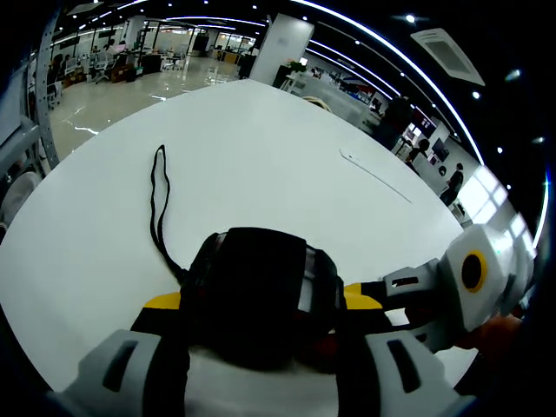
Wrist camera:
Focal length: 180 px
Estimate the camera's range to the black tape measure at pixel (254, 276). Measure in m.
About 0.071 m.
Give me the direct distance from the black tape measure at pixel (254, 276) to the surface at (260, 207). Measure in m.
The distance is about 0.141 m.
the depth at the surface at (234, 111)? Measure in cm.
Looks like 37.7 cm.
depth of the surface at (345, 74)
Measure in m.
4.312 m from the camera.
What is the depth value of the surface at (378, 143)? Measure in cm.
Estimated at 87.5 cm.
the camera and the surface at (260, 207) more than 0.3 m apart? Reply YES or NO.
NO
